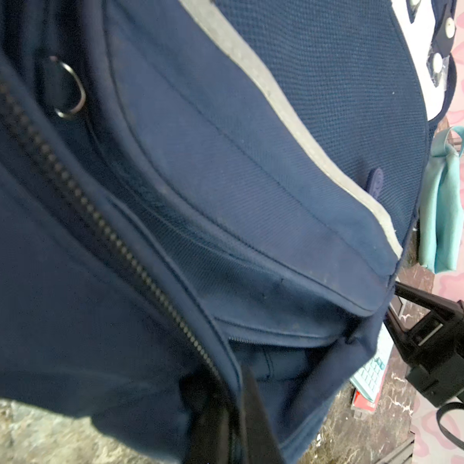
To bring the jaws onto the bag at (161, 144) vertically in the wrist view, the gripper should travel 7.6 cm up.
From where the picture was taken, the bag at (161, 144) is about 7.0 cm away.
Relative to the gripper, the bag at (161, 144) is on the left.
